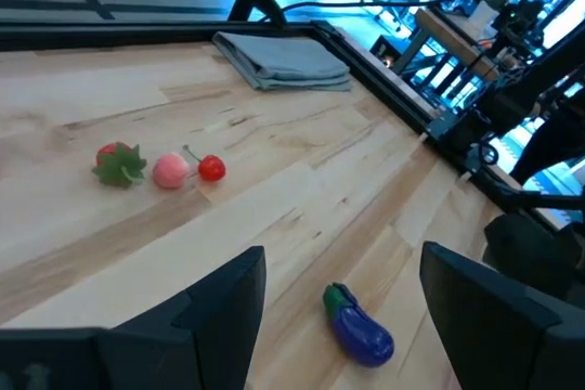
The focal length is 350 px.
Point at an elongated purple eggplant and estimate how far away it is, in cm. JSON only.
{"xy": [364, 339], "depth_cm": 27.7}
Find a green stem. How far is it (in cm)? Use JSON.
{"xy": [133, 179], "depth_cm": 27.6}
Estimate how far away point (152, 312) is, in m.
0.065
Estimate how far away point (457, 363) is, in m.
0.085
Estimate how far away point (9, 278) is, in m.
0.208
